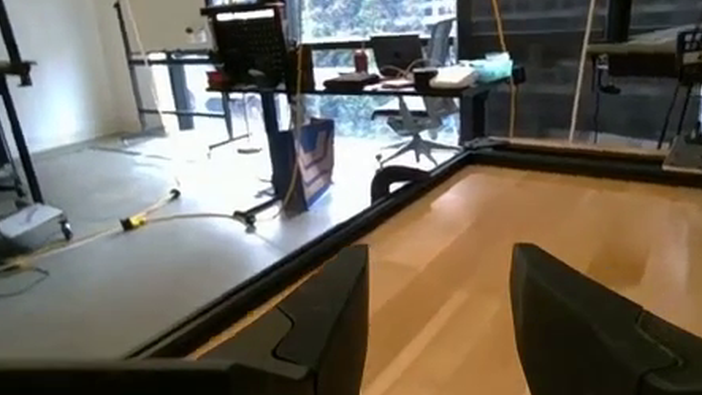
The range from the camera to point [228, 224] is 10.4 ft.
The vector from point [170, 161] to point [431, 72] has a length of 9.9 ft.
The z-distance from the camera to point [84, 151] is 17.0 ft.
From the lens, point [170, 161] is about 15.1 ft away.
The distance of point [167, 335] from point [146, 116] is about 16.2 ft.
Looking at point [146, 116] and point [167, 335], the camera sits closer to point [167, 335].
